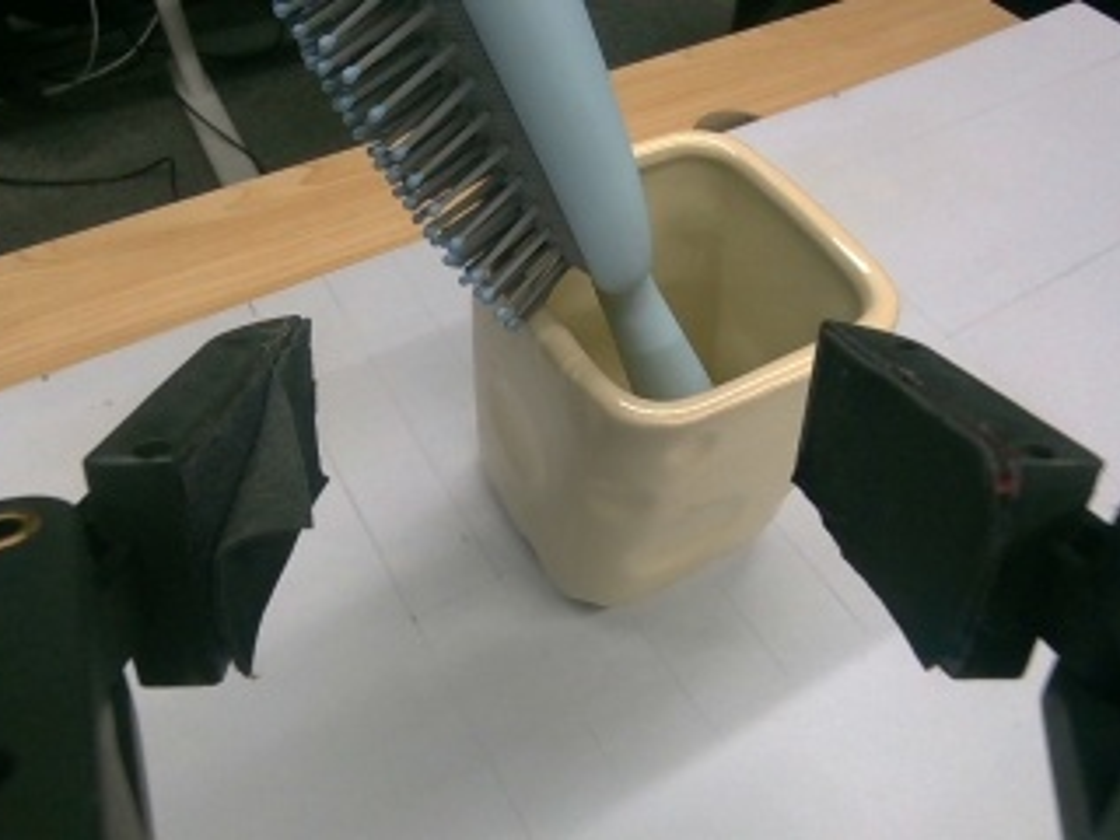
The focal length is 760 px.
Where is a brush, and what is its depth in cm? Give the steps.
Position in the image: (467, 89)
Edge pixels: (429, 237), (619, 111)
Span in pixels = √((619 - 429)² + (237 - 111)²) = 228 px
True span ≈ 3.7 cm
Distance from the camera = focal length · true span / span in pixels = 760 · 3.7 / 228 = 12.3 cm
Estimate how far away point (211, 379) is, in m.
0.09
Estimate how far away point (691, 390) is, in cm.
19.6
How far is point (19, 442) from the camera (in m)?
0.27
